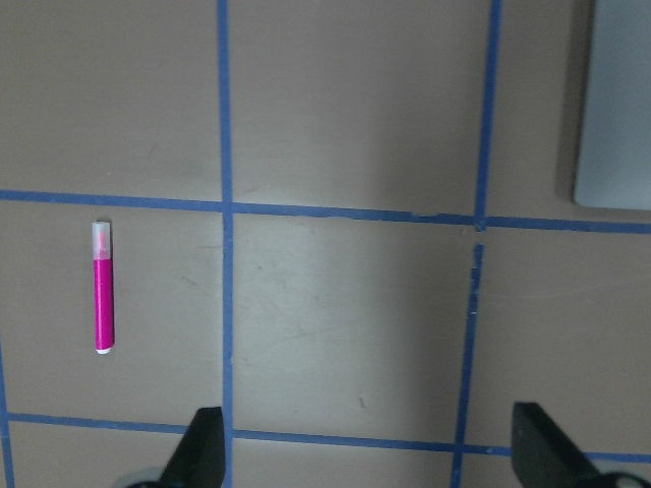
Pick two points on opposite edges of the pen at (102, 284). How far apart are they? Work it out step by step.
Real span ≈ 11.9 cm
Edges: (101, 221), (105, 353)
Apparent span = √((105 - 101)² + (353 - 221)²) = 132 px
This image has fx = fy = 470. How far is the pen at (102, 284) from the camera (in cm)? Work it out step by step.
Depth = focal length · real span / apparent span = 470 · 11.9 / 132 = 42.4 cm
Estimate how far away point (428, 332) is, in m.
0.416
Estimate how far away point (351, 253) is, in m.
0.401
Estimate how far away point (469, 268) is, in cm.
40.3
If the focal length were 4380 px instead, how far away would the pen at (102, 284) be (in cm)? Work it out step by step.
Depth = focal length · real span / apparent span = 4380 · 11.9 / 132 = 394.9 cm
